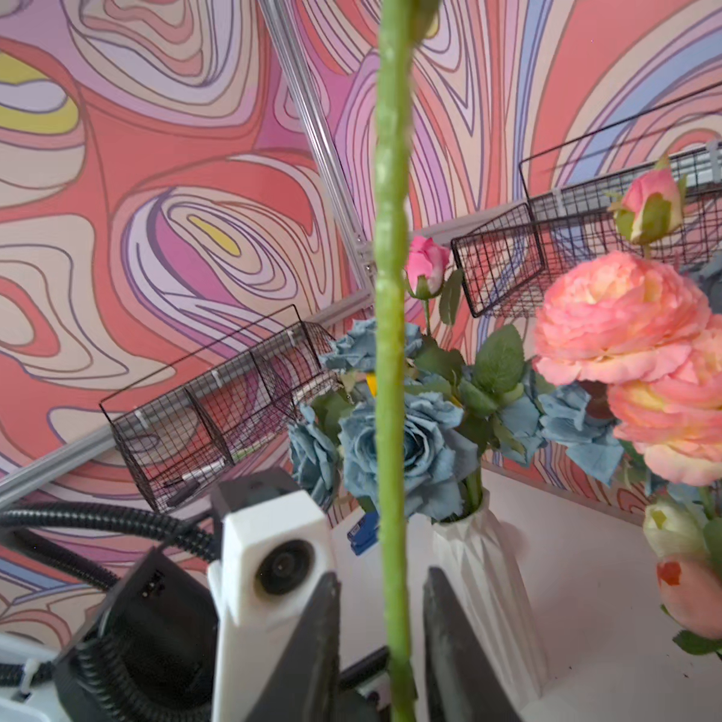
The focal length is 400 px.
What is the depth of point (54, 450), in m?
0.604
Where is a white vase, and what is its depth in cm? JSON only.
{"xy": [474, 558], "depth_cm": 39.6}
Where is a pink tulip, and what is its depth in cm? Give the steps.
Location: (707, 610)
Edge pixels: (680, 624), (716, 575)
Size in pixels = √((716 − 680)² + (624 − 575)²) = 61 px
True size ≈ 2.9 cm
Depth = focal length × true size ÷ size in pixels = 400 × 2.9 ÷ 61 = 19.0 cm
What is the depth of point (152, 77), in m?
0.653
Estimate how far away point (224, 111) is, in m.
0.717
